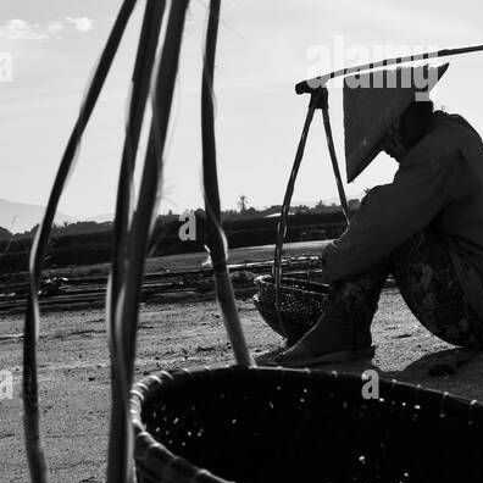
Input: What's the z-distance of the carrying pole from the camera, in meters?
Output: Somewhere near 4.68 metres.
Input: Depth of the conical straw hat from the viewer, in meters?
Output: That's 3.95 metres.
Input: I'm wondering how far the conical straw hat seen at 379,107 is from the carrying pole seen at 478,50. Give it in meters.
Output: That's roughly 0.81 metres.
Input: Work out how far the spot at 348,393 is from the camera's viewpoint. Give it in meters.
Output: Its depth is about 2.05 metres.
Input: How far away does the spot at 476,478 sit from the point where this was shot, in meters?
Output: Depth: 1.95 metres.
